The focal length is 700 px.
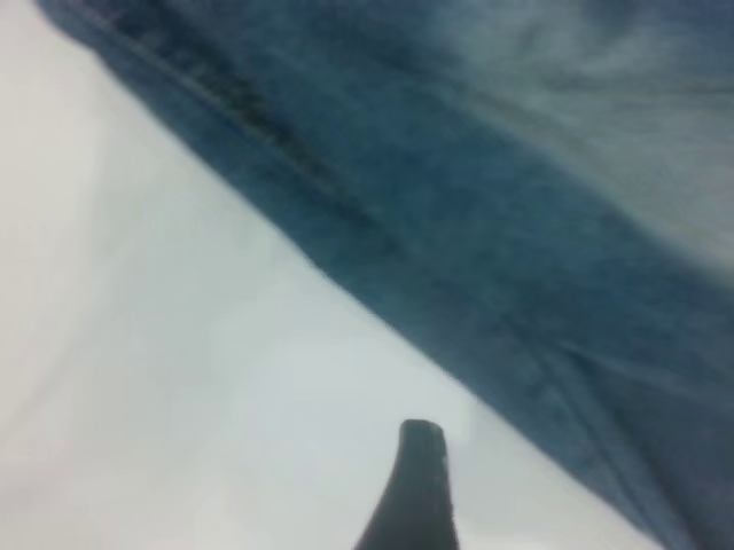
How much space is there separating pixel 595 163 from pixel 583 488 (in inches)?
5.24

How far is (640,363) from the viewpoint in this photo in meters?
0.283

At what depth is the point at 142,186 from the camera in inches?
13.15

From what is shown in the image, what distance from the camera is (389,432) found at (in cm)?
30.1

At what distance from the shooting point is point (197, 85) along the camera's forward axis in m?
0.329

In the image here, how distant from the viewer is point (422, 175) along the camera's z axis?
30.3cm

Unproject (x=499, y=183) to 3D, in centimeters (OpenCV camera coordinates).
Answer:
(5.9, -4.1, 29.6)

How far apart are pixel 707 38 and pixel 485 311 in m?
0.141

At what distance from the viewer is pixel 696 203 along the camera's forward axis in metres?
0.280

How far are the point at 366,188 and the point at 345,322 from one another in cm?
6.0

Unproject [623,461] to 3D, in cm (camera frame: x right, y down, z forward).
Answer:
(10.5, 7.2, 28.1)

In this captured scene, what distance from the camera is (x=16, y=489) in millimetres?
333

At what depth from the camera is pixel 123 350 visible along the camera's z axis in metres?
0.329

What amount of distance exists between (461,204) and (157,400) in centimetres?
16.5

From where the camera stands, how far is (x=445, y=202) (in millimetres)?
300

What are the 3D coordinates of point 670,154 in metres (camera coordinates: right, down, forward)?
(0.124, -0.051, 0.282)

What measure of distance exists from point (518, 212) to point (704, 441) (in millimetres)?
116

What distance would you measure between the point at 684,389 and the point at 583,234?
0.073 metres
